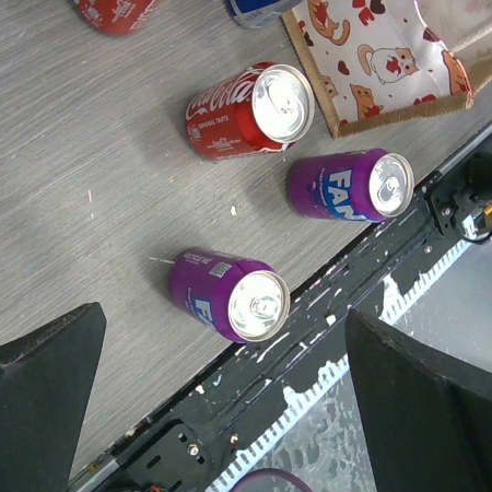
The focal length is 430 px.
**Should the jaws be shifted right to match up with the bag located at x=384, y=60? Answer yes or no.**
yes

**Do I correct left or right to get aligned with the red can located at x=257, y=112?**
right

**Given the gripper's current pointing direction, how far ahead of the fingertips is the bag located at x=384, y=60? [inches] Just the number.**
11.4

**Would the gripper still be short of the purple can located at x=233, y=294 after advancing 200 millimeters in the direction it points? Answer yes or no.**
no

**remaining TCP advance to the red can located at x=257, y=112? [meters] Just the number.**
0.191

